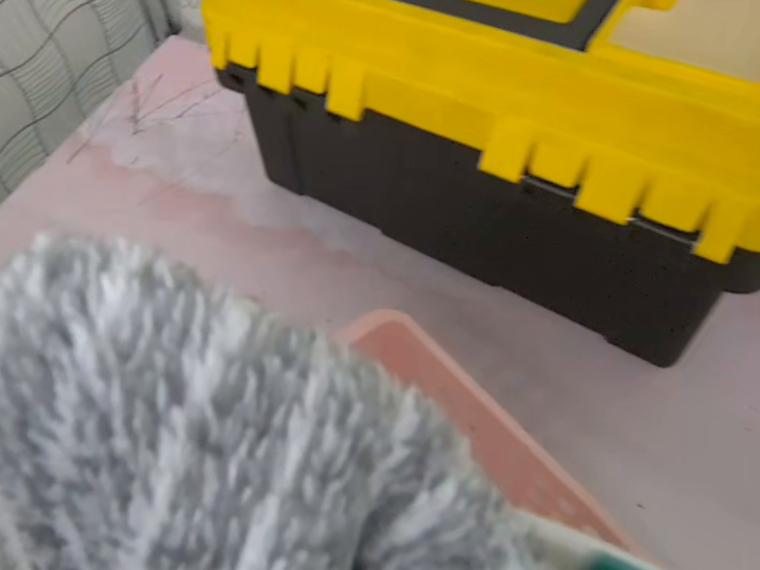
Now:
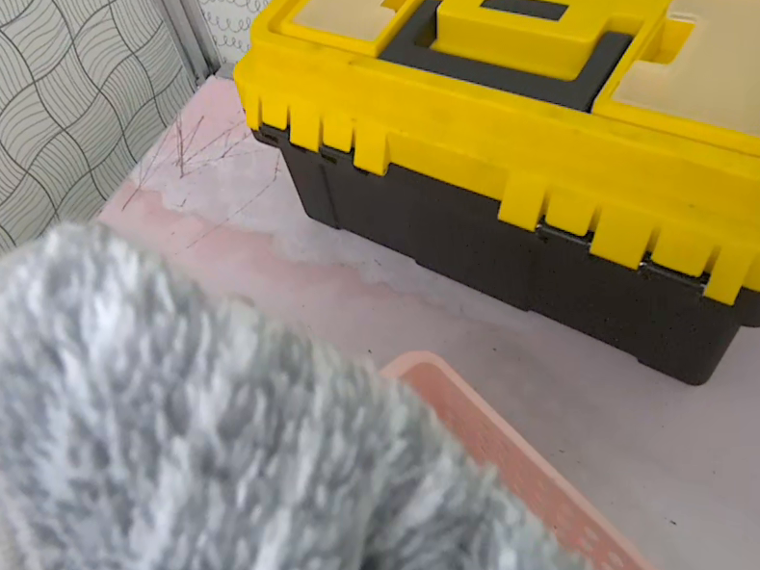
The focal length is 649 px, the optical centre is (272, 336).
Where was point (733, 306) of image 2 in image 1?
[724, 266]
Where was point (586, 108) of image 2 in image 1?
[581, 48]
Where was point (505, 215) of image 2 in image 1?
[486, 165]
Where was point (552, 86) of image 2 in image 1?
[545, 26]
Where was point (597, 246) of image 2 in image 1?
[584, 200]
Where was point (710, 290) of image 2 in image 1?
[701, 247]
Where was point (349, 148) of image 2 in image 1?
[322, 90]
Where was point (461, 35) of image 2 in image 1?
out of view
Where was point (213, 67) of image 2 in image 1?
[174, 28]
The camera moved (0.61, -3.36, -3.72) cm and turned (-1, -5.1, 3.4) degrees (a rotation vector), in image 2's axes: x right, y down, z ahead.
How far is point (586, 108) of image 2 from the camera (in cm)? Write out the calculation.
Match in image 1: (581, 48)
Lens distortion: small, but non-square pixels can throw off triangulation
Depth by eye ≈ 32.7 cm
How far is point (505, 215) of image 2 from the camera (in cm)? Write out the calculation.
Match in image 1: (486, 165)
Lens distortion: small, but non-square pixels can throw off triangulation
Depth by eye ≈ 36.2 cm
